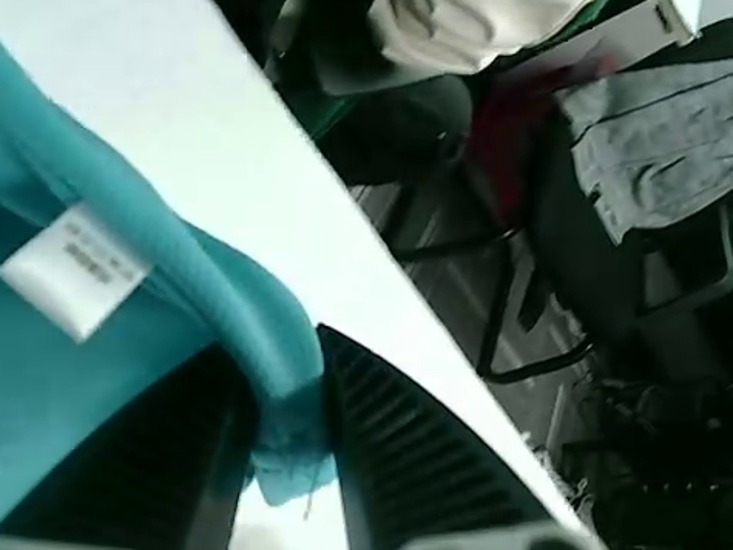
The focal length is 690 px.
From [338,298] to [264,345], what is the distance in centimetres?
29.0

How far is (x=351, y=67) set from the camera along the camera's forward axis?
564mm

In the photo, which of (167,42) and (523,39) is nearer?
(167,42)

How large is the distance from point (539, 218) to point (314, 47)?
90.8 centimetres

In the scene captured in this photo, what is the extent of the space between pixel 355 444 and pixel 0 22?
27.8cm

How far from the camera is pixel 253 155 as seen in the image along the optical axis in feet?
1.278

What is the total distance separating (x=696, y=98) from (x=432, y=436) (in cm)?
143.9

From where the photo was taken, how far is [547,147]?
4.701ft

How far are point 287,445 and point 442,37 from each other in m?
0.436

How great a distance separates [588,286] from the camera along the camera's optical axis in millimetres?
1422

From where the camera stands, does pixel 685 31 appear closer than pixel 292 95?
No

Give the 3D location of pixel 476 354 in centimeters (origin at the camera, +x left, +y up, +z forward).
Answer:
(-29.6, -21.5, 191.0)

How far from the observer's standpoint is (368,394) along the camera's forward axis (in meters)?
0.115

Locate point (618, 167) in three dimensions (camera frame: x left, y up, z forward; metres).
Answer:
(-0.522, 0.223, 1.469)

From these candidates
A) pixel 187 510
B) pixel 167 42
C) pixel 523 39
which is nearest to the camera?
pixel 187 510

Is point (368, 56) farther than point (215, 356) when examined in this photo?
Yes

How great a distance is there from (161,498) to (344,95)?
1.733ft

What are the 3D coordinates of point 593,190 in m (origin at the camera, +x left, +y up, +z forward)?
(-0.478, 0.178, 1.490)

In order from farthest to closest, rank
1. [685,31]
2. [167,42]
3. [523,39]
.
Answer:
[685,31] → [523,39] → [167,42]

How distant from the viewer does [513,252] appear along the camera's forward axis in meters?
2.047

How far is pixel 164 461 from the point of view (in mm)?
97

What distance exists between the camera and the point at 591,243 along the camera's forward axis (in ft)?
4.823

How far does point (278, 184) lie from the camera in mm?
398
